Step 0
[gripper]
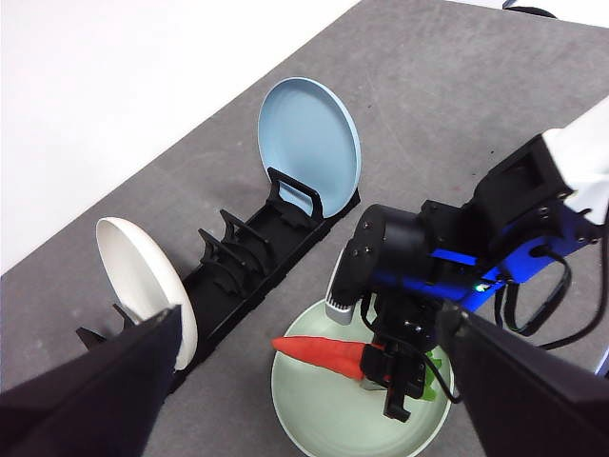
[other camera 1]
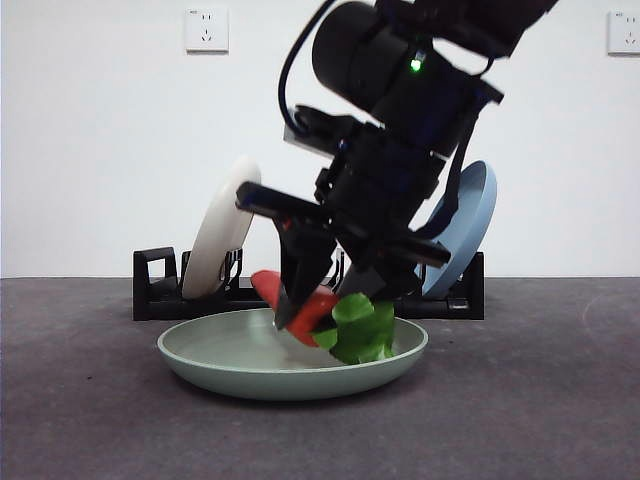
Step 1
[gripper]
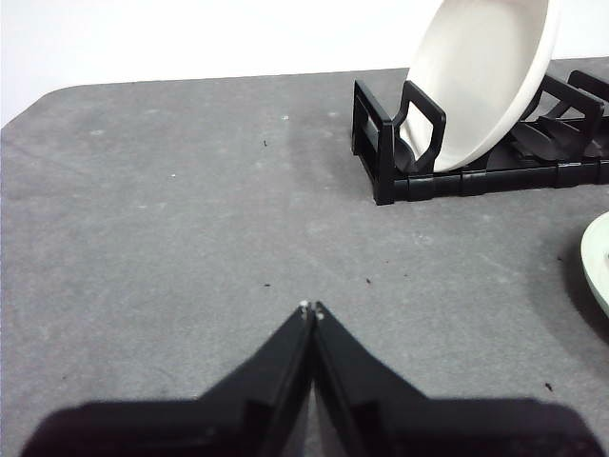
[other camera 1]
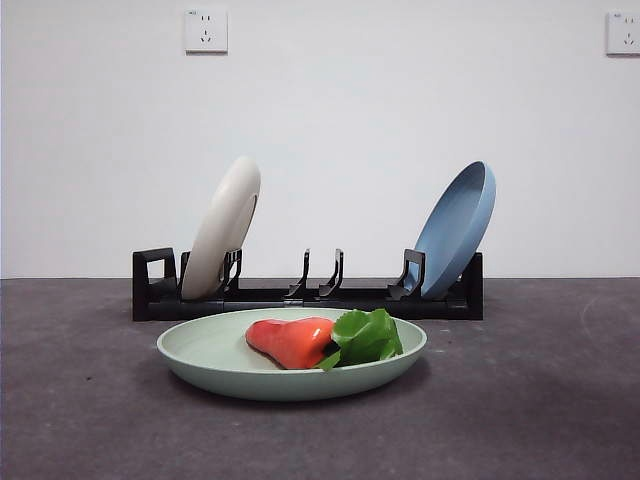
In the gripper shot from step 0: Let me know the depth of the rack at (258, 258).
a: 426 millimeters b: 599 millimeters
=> b
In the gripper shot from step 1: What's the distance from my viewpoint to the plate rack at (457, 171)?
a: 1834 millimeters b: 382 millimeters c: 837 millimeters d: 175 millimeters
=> b
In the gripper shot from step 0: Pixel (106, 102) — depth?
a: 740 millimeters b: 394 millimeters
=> a
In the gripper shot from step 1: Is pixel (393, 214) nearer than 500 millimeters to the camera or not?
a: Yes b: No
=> a
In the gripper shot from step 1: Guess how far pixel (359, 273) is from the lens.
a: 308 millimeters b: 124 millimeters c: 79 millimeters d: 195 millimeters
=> a
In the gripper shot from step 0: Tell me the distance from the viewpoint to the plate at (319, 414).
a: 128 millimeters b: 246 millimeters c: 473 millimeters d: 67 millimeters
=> c
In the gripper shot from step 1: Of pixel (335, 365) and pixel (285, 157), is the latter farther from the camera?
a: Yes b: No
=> a
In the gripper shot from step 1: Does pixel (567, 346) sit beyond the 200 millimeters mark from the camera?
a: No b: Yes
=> b
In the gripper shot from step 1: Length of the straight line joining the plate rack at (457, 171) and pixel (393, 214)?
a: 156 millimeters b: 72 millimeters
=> b
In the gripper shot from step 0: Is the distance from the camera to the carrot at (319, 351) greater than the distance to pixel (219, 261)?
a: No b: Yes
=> a
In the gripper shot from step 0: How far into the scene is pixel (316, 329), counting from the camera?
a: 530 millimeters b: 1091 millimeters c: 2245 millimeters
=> a
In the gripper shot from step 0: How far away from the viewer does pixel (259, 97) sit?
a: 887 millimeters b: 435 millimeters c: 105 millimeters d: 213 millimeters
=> a
